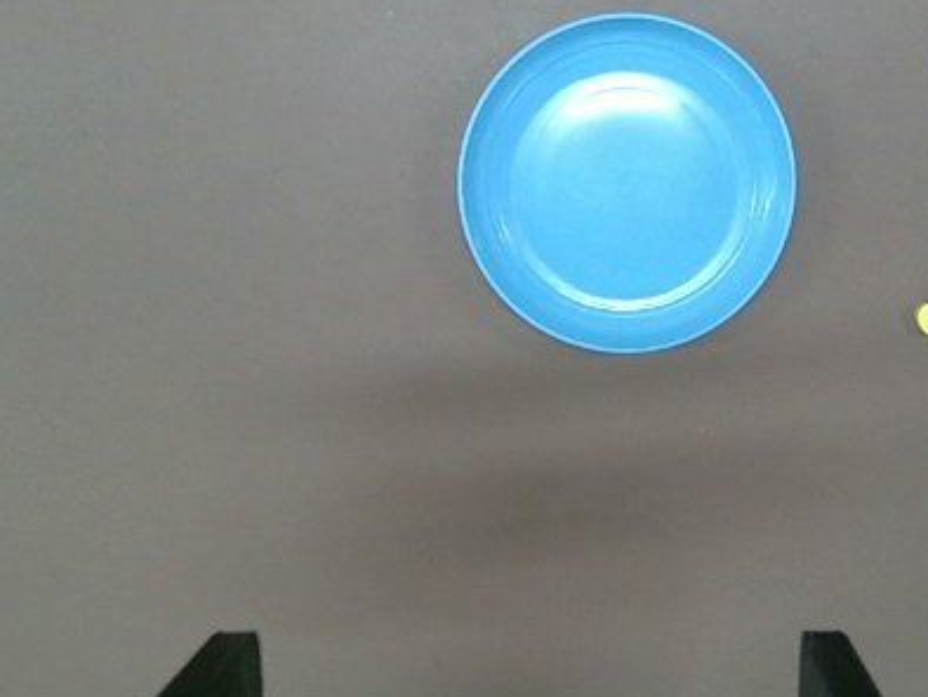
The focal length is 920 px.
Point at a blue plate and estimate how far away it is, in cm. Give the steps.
Position in the image: (627, 149)
Endpoints: (626, 15), (626, 352)
Apparent size = 352 − 15 = 337 px
Real size ≈ 19.7 cm
Depth = focal length × real size / apparent size = 920 × 19.7 / 337 = 53.8 cm
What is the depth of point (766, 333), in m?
0.573
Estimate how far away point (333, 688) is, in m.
0.614
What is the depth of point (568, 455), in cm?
58.6
